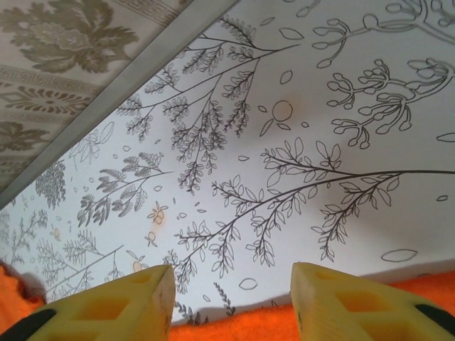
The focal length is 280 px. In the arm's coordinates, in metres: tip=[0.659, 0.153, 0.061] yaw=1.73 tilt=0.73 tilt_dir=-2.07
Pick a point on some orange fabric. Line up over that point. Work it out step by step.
Orange fabric: pixel (15, 307)
Going straight down, the gripper lands at: (278, 248)
Error right in the picture ≈ -0.299 m
Error up in the picture ≈ -0.107 m
Picture right, in the arm's axes = (cos(yaw), sin(yaw)) = (cos(1.73), sin(1.73)) = (-0.159, 0.987)
Picture up, in the arm's axes = (-sin(yaw), cos(yaw)) = (-0.987, -0.159)
Move = error right * picture right + error up * picture up = -0.299 * (-0.159, 0.987) + (-0.107) * (-0.987, -0.159) = (0.153, -0.278) m
Target = tip + move = (0.659, 0.153) + (0.153, -0.278) = (0.812, -0.125) m
Distance to move = sqrt(0.153^2 + (-0.278)^2) = 0.317 m
Lined up to begin with (within 0.02 m)? 0.317 >= 0.02, so no
